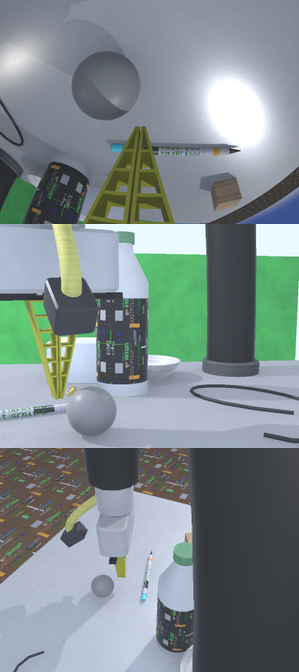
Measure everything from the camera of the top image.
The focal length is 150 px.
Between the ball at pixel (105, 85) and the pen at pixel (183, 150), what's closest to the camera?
That would be the ball.
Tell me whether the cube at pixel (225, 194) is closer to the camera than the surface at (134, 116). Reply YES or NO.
NO
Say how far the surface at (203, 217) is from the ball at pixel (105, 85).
Looks like 42.5 cm.
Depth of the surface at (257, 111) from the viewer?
I'd say 11.9 cm.
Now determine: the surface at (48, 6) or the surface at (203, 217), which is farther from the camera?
The surface at (203, 217) is the farther one.
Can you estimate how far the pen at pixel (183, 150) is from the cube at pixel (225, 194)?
Just about 11.2 cm.
